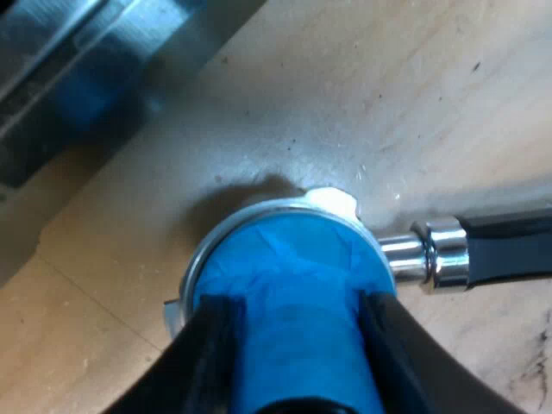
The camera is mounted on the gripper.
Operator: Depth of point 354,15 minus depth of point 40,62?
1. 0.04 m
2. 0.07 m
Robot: 2
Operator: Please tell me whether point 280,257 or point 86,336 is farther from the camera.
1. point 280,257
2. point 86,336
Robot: 2
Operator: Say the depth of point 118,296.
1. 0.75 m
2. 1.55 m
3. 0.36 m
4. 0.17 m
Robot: 4
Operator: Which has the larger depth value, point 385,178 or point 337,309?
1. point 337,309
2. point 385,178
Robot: 2
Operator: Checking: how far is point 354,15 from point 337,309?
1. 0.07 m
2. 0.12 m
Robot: 2
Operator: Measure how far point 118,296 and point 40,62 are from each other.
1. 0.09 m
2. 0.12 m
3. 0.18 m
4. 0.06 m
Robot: 1
